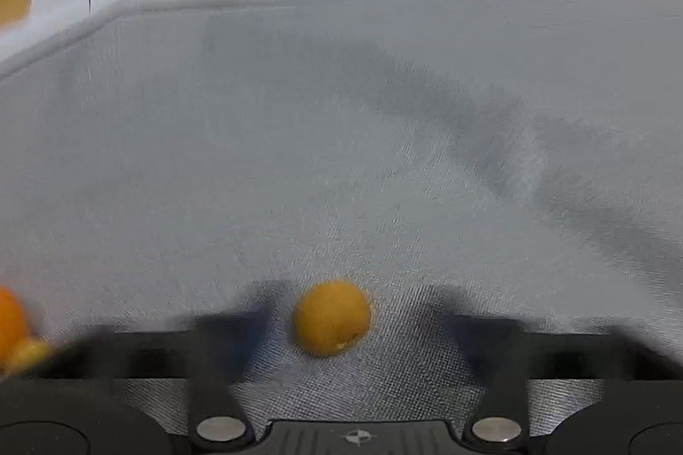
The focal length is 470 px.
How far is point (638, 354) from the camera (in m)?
0.073
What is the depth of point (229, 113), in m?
0.249
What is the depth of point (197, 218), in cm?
19.7
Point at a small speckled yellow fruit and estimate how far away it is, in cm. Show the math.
Location: (334, 310)
Edges: (294, 332), (369, 302)
Span in pixels = √((369 − 294)² + (332 − 302)²) = 81 px
True span ≈ 2.7 cm
Distance from the camera = focal length × true span / span in pixels = 470 × 2.7 / 81 = 15.7 cm
